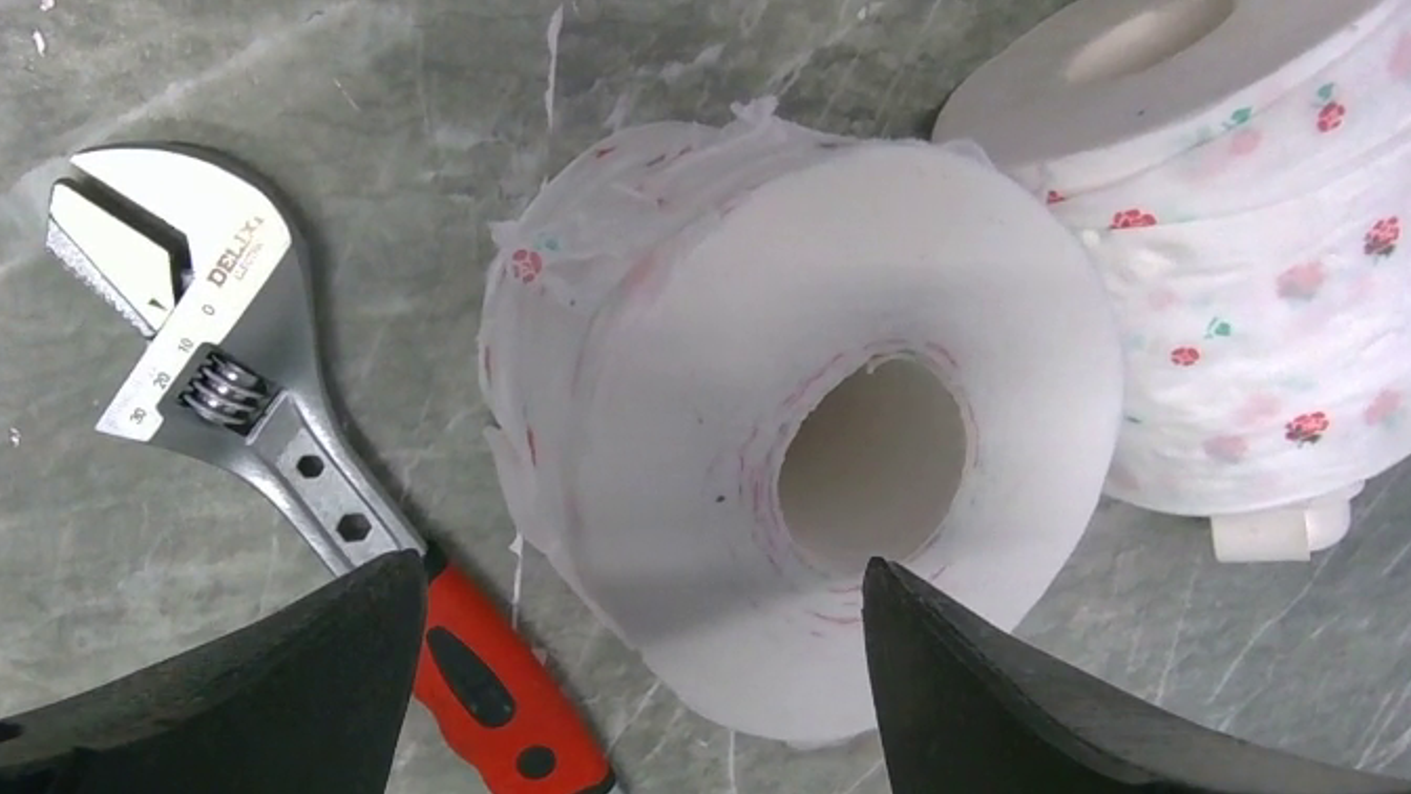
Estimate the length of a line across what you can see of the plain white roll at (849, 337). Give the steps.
Physical span: about 9.9 cm
Endpoints: (580, 593), (1013, 183)
Apparent span = sqrt((1013 - 580)^2 + (593 - 183)^2) = 596 px
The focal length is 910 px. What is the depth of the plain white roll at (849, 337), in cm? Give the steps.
Depth = focal length * physical span / apparent span = 910 * 9.9 / 596 = 15.1 cm
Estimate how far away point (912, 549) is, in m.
0.172
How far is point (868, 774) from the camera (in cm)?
35.9
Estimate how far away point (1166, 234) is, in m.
0.198
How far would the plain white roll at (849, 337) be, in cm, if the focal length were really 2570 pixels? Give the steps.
Depth = focal length * physical span / apparent span = 2570 * 9.9 / 596 = 42.7 cm
